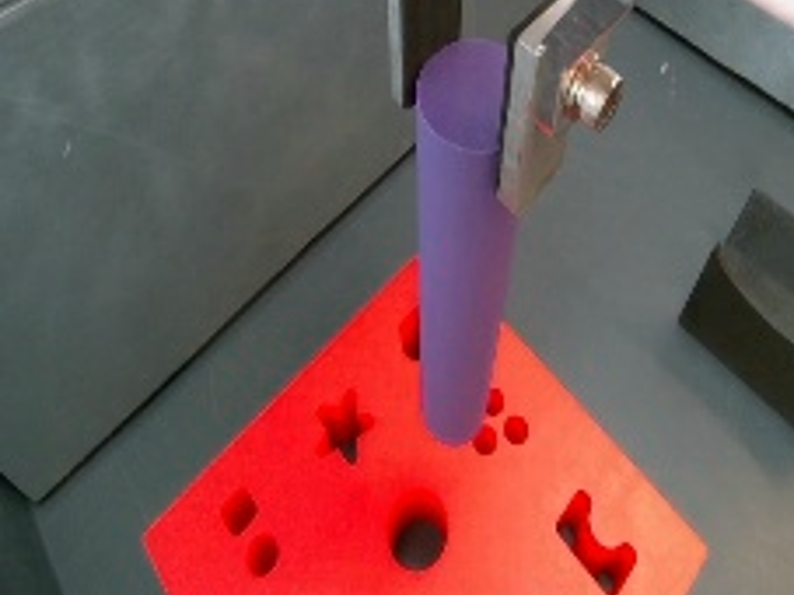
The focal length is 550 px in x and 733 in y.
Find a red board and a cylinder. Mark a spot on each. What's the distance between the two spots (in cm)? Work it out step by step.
Red board: at (557, 558), depth ≈ 30.3 cm
Cylinder: at (466, 239), depth ≈ 16.8 cm
Gap across the image ≈ 14.6 cm
Depth gap = 30.3 - 16.8 = 13.5 cm
Total distance = sqrt(gap across the image^2 + depth gap^2) = sqrt(14.6^2 + 13.5^2) = 19.9 cm
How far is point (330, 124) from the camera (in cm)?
46.2
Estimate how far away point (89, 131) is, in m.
0.372
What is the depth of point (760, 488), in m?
0.371
